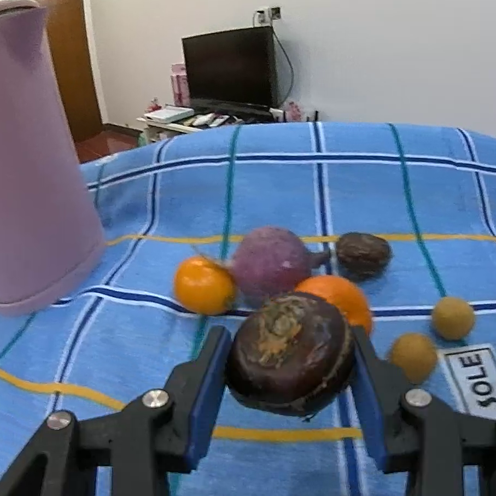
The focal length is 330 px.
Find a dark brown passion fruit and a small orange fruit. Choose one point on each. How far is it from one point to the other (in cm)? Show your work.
Dark brown passion fruit: at (291, 354), depth: about 9.6 cm
Small orange fruit: at (203, 285), depth: about 18.7 cm
Gap in the image plane: about 5.1 cm
Depth gap = 18.7 - 9.6 = 9.1 cm
Total distance = sqrt(gap in the image plane^2 + depth gap^2) = sqrt(5.1^2 + 9.1^2) = 10.4 cm
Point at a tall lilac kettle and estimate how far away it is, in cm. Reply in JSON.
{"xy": [33, 226], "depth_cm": 18.9}
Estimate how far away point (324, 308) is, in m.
0.108
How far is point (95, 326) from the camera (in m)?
0.177
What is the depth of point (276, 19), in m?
1.456
